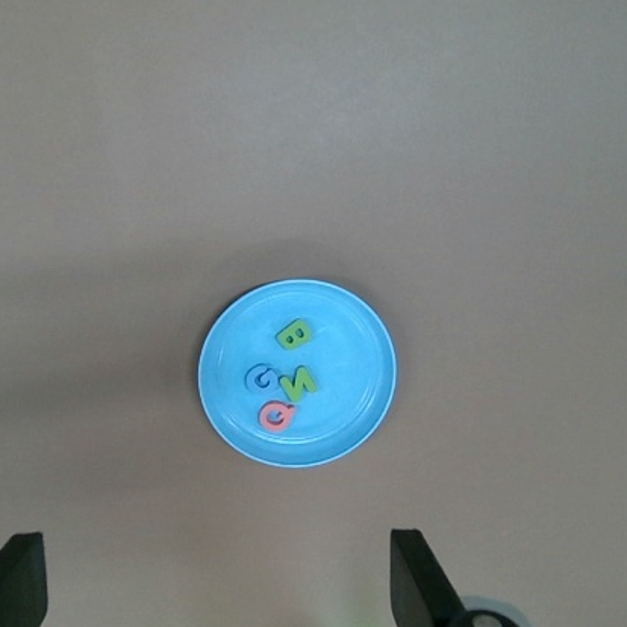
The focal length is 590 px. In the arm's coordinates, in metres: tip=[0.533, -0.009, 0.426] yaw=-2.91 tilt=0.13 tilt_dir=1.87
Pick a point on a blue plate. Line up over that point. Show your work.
Blue plate: at (299, 364)
Going straight down, the gripper lands at: (237, 281)
Offset right in the picture ≈ 0.061 m
Offset up in the picture ≈ -0.085 m
Picture right, in the arm's axes = (cos(yaw), sin(yaw)) = (cos(-2.91), sin(-2.91)) = (-0.973, -0.230)
Picture up, in the arm's axes = (-sin(yaw), cos(yaw)) = (0.230, -0.973)
Move = offset right · picture right + offset up · picture up = 0.061 · (-0.973, -0.230) + (-0.085) · (0.230, -0.973) = (-0.079, 0.069) m
Target = tip + move = (0.533, -0.009) + (-0.079, 0.069) = (0.454, 0.060) m
Distance to move = √((-0.079)² + 0.069²) = 0.105 m
Lined up already (within 0.02 m)? 0.105 ≥ 0.02, so no
